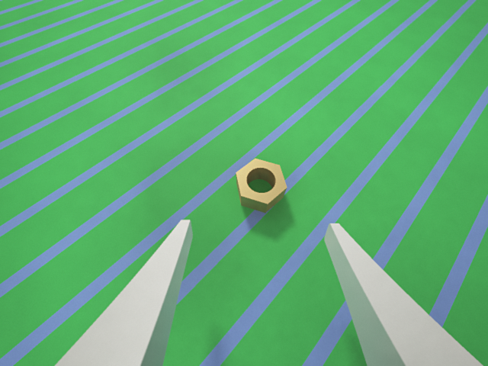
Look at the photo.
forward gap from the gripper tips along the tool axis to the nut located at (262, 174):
6 cm
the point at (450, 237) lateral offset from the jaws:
13 cm to the right
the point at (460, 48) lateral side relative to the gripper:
right
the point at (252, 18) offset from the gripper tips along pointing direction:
28 cm
